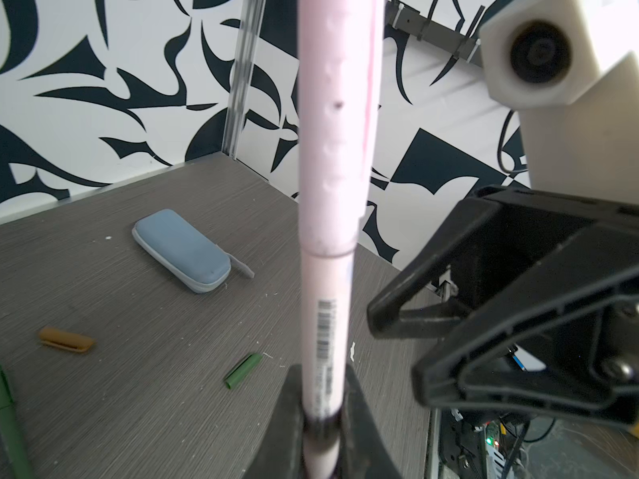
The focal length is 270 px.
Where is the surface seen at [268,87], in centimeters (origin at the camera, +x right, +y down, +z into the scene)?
(-13.6, -38.2, 70.0)

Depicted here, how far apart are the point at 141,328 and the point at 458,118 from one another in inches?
26.38

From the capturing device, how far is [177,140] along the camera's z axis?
65.7 cm

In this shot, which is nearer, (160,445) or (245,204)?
(160,445)

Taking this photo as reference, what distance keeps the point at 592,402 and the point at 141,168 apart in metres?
0.749

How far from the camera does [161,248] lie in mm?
438

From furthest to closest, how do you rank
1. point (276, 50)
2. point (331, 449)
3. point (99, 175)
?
point (276, 50) → point (99, 175) → point (331, 449)

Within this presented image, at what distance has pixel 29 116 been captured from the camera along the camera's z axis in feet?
1.307

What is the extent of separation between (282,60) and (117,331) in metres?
0.639

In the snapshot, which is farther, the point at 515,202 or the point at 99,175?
the point at 99,175

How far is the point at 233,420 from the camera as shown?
0.345 m

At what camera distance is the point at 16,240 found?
396 millimetres

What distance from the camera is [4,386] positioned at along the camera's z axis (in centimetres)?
28.5

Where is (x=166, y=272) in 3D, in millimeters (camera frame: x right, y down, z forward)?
(-256, 51, 449)

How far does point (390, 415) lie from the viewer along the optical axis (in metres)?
0.422

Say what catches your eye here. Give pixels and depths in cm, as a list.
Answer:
- desk [133, 331]: 37.1 cm
- pink pen [329, 298]: 5.4 cm
- pink cap [334, 145]: 4.2 cm

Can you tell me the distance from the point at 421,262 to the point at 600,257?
5.3 cm

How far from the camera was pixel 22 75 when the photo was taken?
37.0cm
